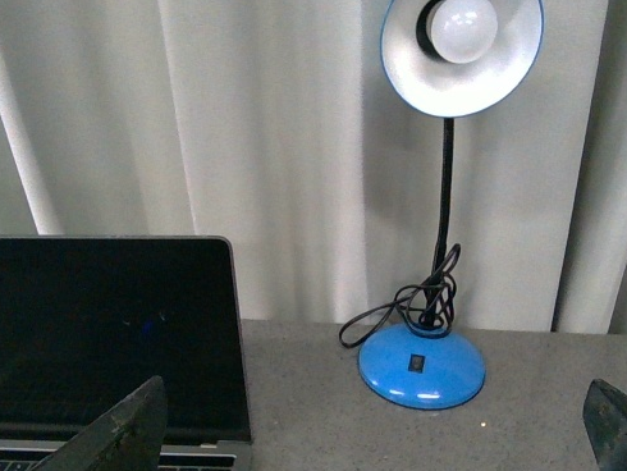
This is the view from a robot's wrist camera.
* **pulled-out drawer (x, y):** no pulled-out drawer visible
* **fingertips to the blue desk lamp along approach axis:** 16 in
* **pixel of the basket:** no basket visible
